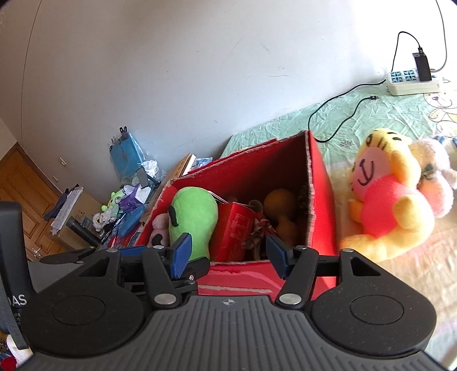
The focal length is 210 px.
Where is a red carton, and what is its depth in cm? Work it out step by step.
Pixel: (234, 227)
Endpoints: (214, 229), (247, 237)
Size in pixels = sqrt((247 - 214)^2 + (237 - 229)^2) = 34 px
Physical size ≈ 5.1 cm
Depth = focal length * physical size / size in pixels = 210 * 5.1 / 34 = 31.5 cm
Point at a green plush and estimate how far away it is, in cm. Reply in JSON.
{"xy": [192, 210], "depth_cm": 30.2}
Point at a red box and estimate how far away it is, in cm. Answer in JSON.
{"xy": [291, 163], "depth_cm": 31.6}
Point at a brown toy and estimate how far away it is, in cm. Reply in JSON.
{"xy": [280, 204], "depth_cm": 32.5}
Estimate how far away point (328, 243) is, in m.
0.212
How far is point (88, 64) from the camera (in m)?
0.670
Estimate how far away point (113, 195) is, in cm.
104.9
